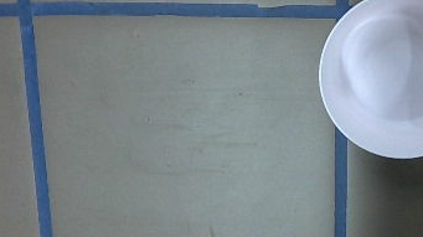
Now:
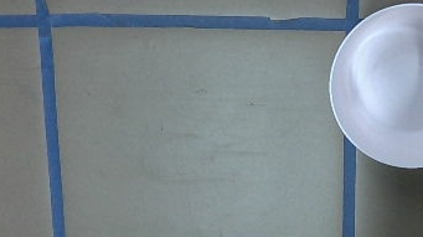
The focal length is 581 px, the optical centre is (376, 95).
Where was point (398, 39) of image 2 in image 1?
[389, 26]
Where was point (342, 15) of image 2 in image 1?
[332, 2]
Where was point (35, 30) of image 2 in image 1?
[16, 19]
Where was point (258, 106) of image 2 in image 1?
[247, 95]
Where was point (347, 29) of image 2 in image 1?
[337, 16]
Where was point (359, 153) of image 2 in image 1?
[350, 143]
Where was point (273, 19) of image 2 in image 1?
[261, 6]
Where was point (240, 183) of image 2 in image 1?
[229, 174]
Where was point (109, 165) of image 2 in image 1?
[95, 157]
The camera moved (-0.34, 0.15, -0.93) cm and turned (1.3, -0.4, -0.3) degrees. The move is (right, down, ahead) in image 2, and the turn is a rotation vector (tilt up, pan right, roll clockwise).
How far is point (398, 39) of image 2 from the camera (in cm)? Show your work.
In image 1: (389, 26)
Lens distortion: small
With the camera's turn undone = (389, 26) rotated by (-1.3, 0.4, 0.3) degrees = (393, 39)
Shift in x = 393 - 398 = -5 px, too small to triangulate
Depth by eye ≈ 43.7 cm
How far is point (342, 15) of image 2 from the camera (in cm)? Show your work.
In image 1: (332, 2)
Lens distortion: small
With the camera's turn undone = (332, 2) rotated by (-1.3, 0.4, 0.3) degrees = (337, 15)
Shift in x = 337 - 342 = -5 px, too small to triangulate
Depth by eye ≈ 44.2 cm
